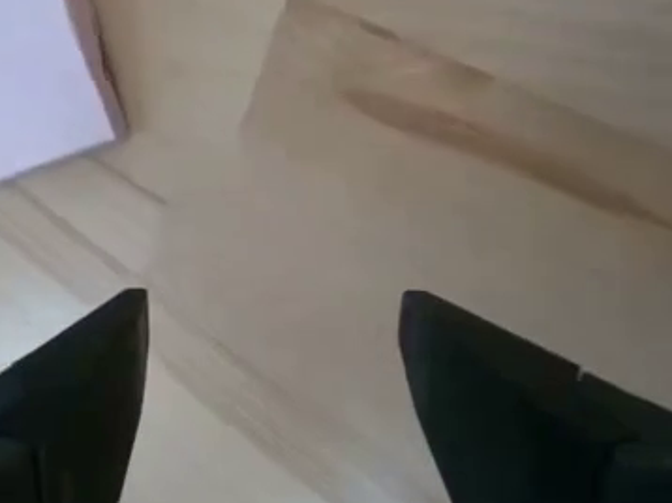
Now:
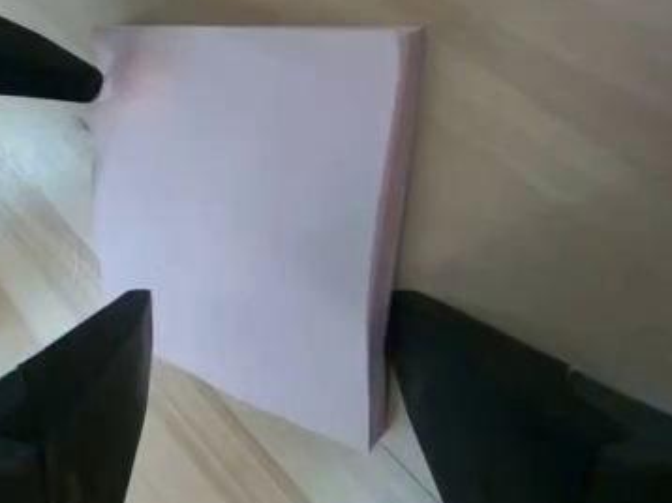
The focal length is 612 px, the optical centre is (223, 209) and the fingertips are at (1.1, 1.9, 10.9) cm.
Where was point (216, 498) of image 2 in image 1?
[38, 272]
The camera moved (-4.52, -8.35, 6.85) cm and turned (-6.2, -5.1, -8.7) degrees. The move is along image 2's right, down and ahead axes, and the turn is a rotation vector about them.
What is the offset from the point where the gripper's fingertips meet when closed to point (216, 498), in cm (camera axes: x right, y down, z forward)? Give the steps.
In image 1: (38, 272)
Lens distortion: small
Without the rotation = (38, 272) rotated by (6.2, 5.1, 8.7) degrees = (94, 181)
Shift in y = 181 - 498 = -317 px
Pixels from centre = 181 - 209 = -28 px
Depth = (focal length × move down - pixels from centre × move ahead) / shift = (612 × (-8.35) - (-28) × 6.85) / (-317) = (-5110.2 - (-191.8)) / (-317) = -4918.4 / (-317) = 15.5 cm
Right of the camera = (x - centre x) × depth / focal length = (216 - 223) × 15.5 / 612 = -0.2 cm
Down from the camera = (y - centre y) × depth / focal length = (498 - 209) × 15.5 / 612 = 7.3 cm
Offset = (right, down, depth) - fingertips = (-0.2, 7.3, 15.5) - (1.1, 1.9, 10.9) = (-1.3, 5.4, 4.6) cm
Between the fingers? no
